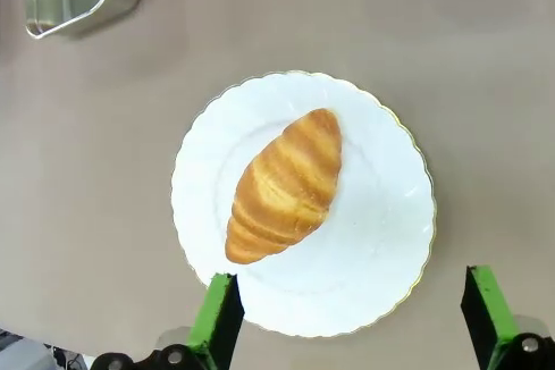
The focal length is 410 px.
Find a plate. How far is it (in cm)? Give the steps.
Pixel: (388, 262)
Endpoints: (201, 113), (408, 293)
Size in pixels = √((408 - 201)² + (293 - 113)²) = 274 px
Real size ≈ 22.2 cm
Depth = focal length · real size / size in pixels = 410 · 22.2 / 274 = 33.2 cm
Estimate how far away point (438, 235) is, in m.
0.32
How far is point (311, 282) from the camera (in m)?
0.34
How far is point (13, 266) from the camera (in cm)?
44.5
